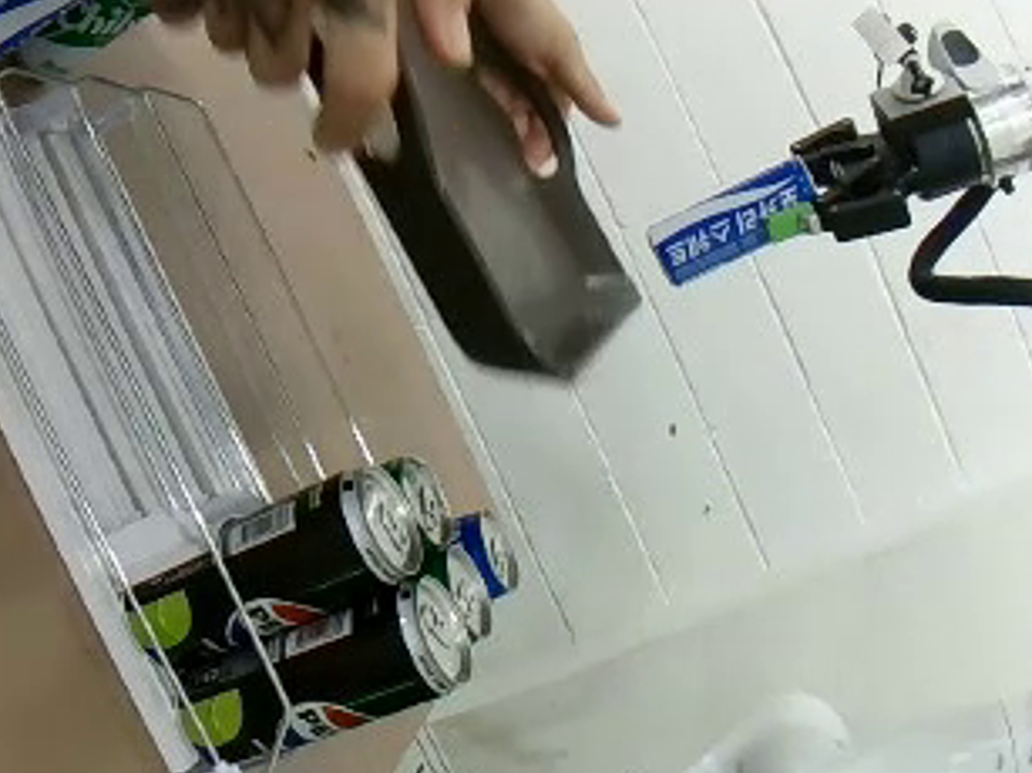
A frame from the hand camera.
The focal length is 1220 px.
Operator: Should the camera pan right to bring the rack at (92, 243) to the centre of the shot?
Robot: no
Operator: If the camera were level and pointing due south, would the rack at (92, 243) be toward the east or west?
Robot: east
